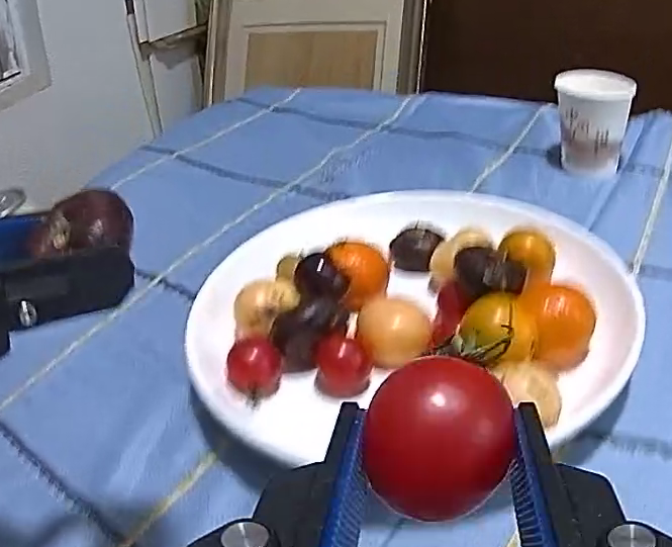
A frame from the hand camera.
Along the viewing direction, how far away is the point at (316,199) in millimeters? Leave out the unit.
540
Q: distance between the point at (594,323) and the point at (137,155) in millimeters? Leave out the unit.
520
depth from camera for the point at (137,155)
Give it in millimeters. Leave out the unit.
654
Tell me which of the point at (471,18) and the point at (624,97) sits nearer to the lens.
point at (624,97)
